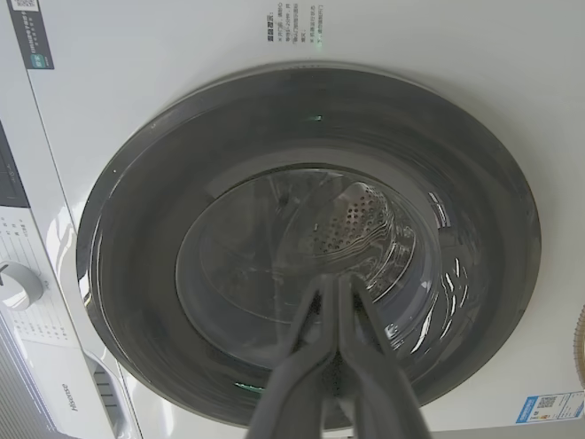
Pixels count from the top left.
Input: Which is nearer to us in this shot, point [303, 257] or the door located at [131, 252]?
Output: The door located at [131, 252].
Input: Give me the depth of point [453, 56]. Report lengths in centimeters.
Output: Approximately 38.6 centimeters.
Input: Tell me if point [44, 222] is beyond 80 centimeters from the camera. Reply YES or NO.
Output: NO.
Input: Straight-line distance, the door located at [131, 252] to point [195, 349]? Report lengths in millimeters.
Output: Approximately 162 millimeters.
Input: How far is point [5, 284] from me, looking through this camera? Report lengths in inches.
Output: Approximately 19.1 inches.
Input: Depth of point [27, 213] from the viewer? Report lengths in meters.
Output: Approximately 0.460 meters.
